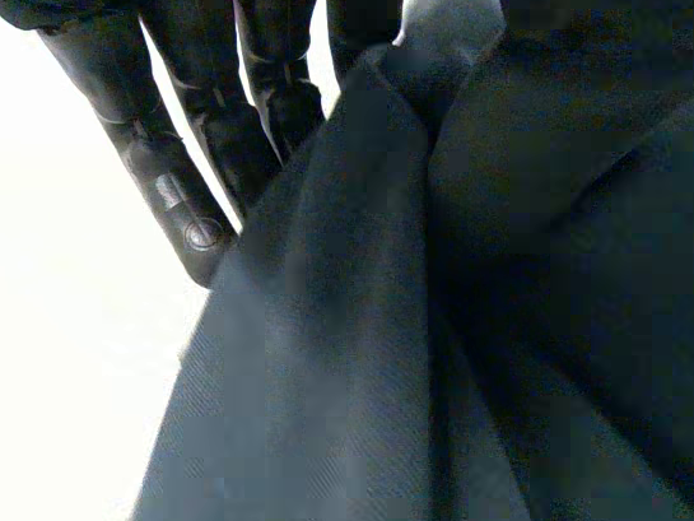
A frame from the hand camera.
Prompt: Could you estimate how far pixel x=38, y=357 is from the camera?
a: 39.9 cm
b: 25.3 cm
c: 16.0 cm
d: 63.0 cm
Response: a

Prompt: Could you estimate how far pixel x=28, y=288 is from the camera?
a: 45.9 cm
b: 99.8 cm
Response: a

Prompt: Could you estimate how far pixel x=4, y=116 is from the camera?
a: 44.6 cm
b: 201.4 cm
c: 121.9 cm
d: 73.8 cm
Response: a

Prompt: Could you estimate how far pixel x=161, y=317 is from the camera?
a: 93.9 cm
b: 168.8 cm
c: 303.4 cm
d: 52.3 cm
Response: d

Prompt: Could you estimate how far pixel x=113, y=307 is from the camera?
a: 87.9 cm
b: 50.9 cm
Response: b

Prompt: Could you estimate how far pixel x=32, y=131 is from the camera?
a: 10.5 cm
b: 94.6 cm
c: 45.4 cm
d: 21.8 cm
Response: c

